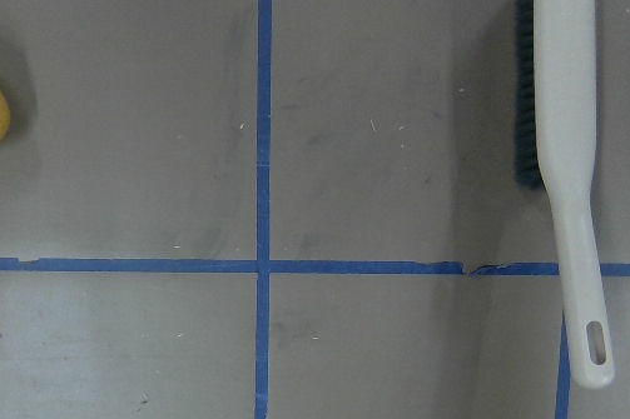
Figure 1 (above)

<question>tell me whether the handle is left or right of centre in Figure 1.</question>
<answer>right</answer>
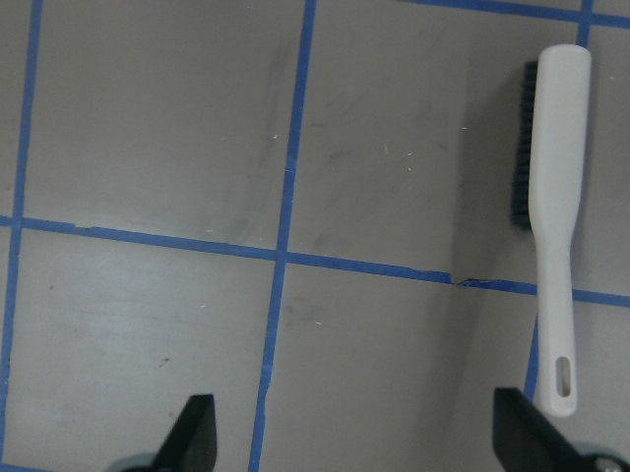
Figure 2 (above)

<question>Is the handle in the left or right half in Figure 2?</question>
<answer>right</answer>
